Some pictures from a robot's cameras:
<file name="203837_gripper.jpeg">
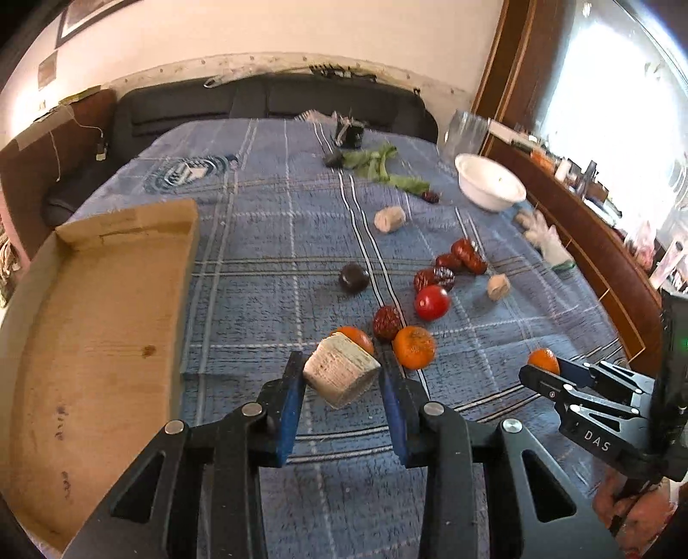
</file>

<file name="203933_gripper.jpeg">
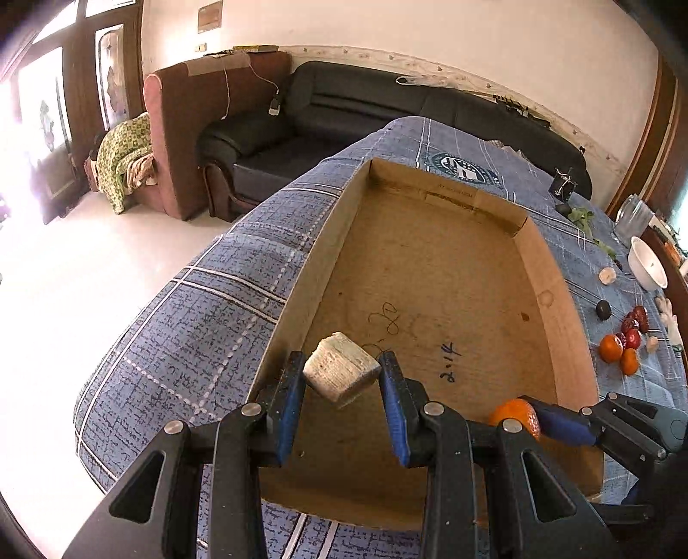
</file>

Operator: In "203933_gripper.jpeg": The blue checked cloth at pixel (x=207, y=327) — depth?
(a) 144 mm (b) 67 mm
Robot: (a)
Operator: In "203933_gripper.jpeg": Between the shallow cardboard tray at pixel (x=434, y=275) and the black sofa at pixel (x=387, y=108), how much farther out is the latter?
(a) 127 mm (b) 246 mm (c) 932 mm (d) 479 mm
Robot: (c)
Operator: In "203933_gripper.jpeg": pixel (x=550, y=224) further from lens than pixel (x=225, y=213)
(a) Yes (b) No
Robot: (b)
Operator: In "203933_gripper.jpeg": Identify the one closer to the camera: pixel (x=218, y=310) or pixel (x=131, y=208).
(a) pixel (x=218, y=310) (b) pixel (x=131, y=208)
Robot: (a)
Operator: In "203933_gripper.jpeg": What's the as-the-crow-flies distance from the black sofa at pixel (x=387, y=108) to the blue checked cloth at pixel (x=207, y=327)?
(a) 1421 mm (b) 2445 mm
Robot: (a)
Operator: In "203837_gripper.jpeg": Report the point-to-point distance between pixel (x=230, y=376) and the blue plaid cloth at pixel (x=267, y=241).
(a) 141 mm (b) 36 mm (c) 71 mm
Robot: (a)
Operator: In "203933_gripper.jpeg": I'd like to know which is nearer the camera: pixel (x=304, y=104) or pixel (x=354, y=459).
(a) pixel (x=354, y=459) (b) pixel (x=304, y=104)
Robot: (a)
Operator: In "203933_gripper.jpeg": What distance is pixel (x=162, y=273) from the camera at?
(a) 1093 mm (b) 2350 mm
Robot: (a)
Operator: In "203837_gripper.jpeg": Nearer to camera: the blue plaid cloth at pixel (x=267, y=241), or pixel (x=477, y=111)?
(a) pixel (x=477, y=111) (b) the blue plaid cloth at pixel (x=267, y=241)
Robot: (b)
